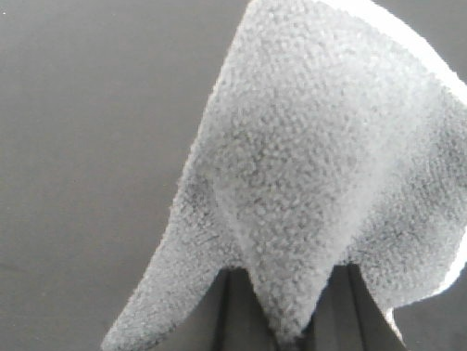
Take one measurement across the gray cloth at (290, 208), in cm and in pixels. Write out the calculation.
Actual size: about 8.8 cm
Edge pixels: (185, 163), (456, 279)
Apparent size = sqrt((456 - 185)^2 + (279 - 163)^2) = 295 px
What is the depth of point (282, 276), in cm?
9.7
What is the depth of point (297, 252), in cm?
10.0
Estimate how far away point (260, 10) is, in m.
0.104
